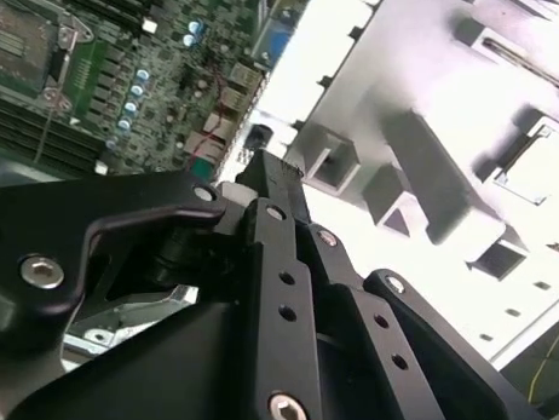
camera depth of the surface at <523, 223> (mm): 431
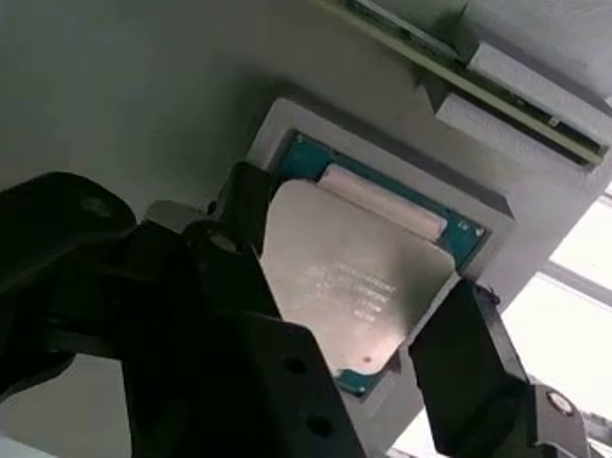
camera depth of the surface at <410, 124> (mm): 151
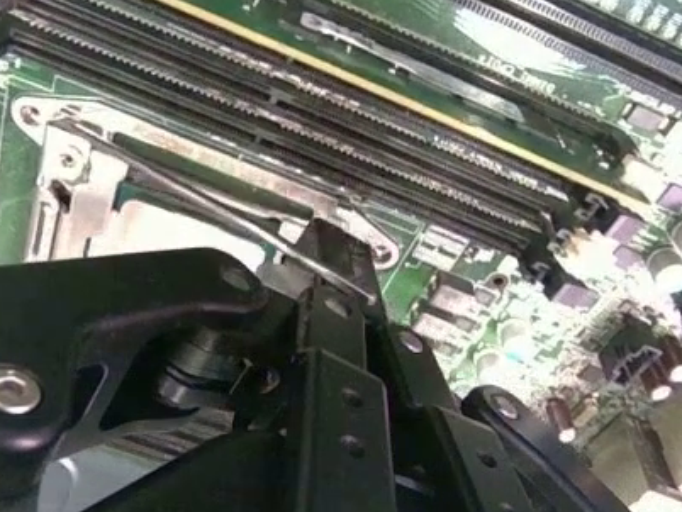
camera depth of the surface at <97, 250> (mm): 175
